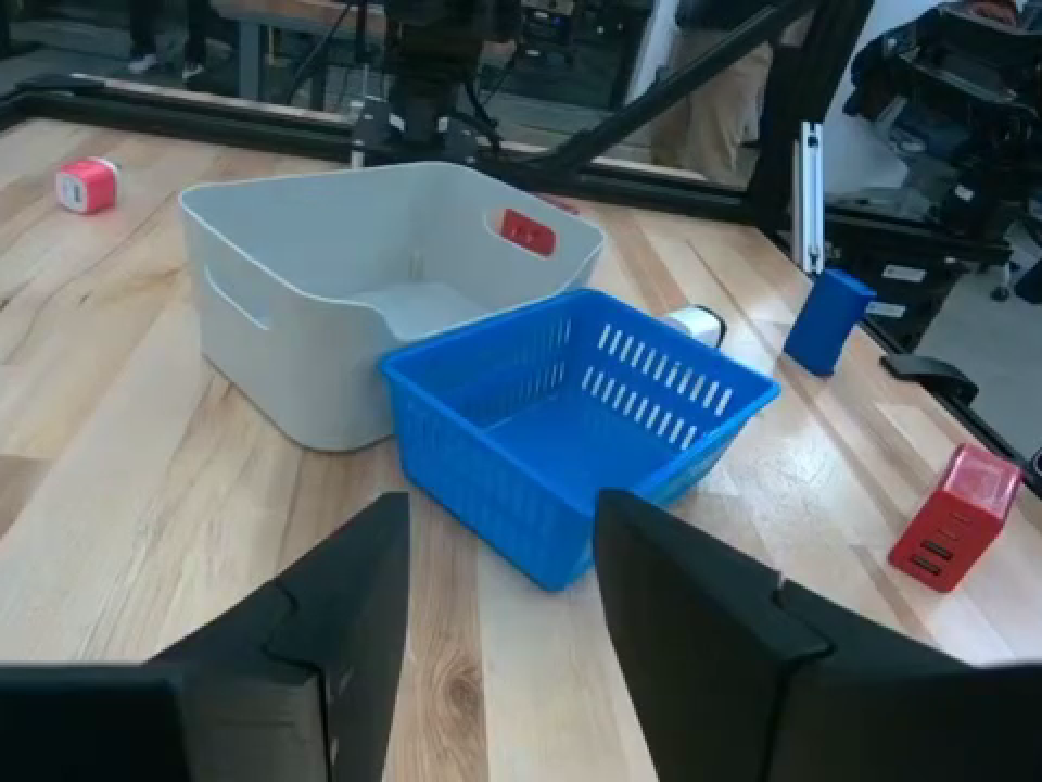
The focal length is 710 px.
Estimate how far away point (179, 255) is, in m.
0.466
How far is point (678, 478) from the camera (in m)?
0.279
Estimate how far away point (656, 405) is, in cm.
36.4
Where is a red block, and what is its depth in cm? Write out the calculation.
Position in the image: (956, 524)
Edge pixels: (921, 580), (998, 459)
Apparent span = sqrt((998 - 921)**2 + (580 - 459)**2) = 143 px
Real span ~ 6.5 cm
Depth = focal length * real span / apparent span = 710 * 6.5 / 143 = 32.3 cm
